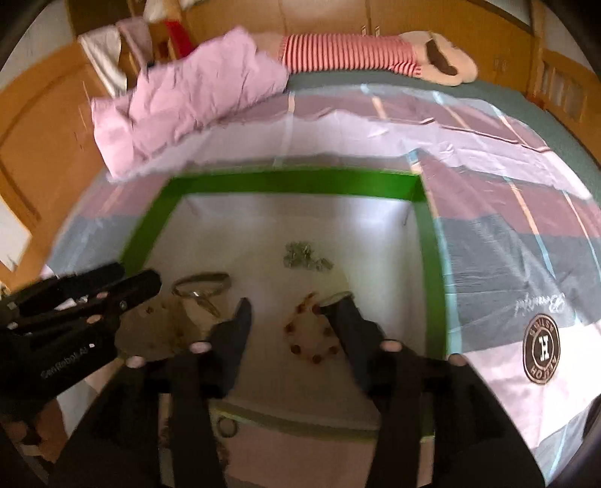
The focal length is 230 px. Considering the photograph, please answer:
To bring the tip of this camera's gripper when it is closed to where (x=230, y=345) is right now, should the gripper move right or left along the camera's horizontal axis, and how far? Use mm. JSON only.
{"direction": "left", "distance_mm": 26}

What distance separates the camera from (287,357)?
0.581 ft

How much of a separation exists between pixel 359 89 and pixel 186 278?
597 mm

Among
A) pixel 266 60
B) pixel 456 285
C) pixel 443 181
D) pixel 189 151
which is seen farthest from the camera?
pixel 266 60

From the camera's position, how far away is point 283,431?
0.091 meters

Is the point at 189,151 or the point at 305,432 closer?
the point at 305,432

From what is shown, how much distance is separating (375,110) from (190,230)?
17.03 inches

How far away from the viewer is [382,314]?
0.610 ft

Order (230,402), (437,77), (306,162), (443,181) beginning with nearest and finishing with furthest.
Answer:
(230,402), (443,181), (306,162), (437,77)

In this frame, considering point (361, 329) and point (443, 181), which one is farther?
point (443, 181)

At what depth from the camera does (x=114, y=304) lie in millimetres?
90

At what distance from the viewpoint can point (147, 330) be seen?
0.551ft

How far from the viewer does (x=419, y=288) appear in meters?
0.168

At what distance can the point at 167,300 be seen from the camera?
0.604ft

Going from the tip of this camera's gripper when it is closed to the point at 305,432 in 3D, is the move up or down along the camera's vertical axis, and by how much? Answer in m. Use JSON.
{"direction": "down", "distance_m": 0.063}

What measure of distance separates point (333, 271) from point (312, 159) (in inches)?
7.46

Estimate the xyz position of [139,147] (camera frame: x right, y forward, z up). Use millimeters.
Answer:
(-363, 405, 222)

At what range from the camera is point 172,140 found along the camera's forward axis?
1.470 feet

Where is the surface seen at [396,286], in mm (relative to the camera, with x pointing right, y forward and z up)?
(92, 198, -40)

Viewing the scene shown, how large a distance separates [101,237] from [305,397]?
430 mm

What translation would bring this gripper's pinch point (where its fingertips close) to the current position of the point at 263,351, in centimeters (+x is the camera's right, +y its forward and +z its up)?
(-3.0, 5.4, -5.6)

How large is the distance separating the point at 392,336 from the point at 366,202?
129 mm

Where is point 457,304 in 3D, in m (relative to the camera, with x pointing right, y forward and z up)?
(0.151, 0.174, -0.057)

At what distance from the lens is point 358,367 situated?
0.070m

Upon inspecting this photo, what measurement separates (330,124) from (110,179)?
1.827 feet

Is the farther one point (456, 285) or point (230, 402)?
point (456, 285)

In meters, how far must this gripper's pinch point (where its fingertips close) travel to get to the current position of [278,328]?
0.077
